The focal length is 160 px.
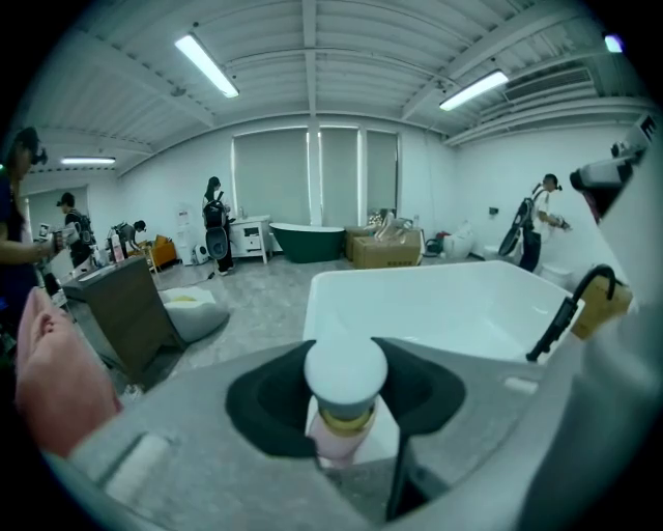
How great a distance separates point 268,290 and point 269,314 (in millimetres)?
424

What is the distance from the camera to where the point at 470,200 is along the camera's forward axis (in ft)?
9.72

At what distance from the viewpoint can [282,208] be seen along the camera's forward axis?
2832mm

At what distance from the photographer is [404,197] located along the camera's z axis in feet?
10.18

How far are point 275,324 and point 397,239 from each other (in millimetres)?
1797

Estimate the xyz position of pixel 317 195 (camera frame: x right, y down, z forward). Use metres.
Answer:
(-0.405, -1.269, 2.844)

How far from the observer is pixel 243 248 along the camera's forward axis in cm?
231.8

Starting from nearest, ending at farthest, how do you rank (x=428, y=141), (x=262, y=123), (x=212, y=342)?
(x=212, y=342), (x=262, y=123), (x=428, y=141)

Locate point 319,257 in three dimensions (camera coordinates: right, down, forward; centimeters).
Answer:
(-30.0, -6.5, 244.3)

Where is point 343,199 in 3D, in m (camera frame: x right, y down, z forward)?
(0.095, -1.264, 3.050)

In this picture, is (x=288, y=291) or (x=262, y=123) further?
(x=262, y=123)

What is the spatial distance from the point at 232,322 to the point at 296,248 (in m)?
1.39

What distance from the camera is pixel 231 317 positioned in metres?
1.22

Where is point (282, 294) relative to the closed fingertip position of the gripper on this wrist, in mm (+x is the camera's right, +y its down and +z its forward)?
(-614, 293, 1498)

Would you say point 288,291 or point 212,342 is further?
point 288,291

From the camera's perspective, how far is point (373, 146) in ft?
9.04

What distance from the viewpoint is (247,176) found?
250.3 centimetres

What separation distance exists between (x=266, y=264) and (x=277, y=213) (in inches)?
43.56

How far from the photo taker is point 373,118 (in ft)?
8.29

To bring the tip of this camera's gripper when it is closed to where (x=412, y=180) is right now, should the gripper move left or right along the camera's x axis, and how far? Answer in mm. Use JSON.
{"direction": "right", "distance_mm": 1611}

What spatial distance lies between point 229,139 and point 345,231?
2896 millimetres

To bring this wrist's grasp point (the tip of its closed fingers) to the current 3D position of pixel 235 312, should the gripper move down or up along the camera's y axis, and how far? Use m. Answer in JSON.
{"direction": "down", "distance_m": 0.430}

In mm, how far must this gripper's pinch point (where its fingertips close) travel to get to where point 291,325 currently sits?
1238

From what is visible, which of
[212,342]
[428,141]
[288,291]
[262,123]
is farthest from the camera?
[428,141]

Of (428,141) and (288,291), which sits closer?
(288,291)

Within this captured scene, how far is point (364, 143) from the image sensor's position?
2708mm

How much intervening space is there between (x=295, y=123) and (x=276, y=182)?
1.21 metres
